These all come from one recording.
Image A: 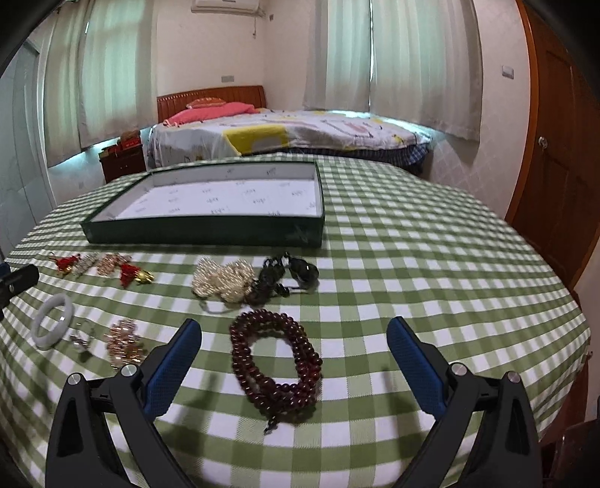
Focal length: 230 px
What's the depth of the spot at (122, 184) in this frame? about 45.8 cm
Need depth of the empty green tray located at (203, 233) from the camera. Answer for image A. about 22.1 cm
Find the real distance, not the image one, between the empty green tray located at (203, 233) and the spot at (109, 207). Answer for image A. about 22.1 cm
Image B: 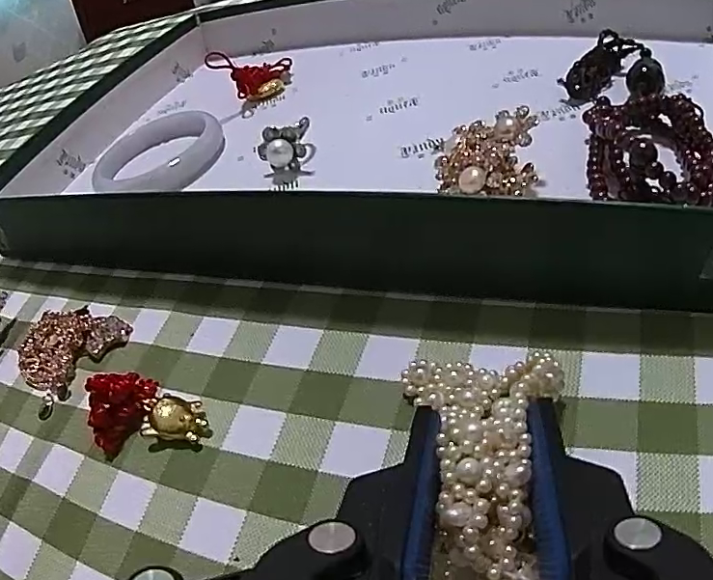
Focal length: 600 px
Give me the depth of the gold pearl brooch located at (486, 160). about 19.0 cm
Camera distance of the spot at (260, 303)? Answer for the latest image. about 18.6 cm
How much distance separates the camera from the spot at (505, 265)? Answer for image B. about 15.1 cm
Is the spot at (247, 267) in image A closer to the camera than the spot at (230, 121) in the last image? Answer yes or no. yes
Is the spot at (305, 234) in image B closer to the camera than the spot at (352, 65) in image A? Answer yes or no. yes
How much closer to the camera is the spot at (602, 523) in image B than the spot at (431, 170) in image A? 130.9 cm
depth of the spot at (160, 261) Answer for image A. about 21.1 cm
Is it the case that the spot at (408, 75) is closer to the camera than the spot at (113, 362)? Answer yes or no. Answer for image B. no
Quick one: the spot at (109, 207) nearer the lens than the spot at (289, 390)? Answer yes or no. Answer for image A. no
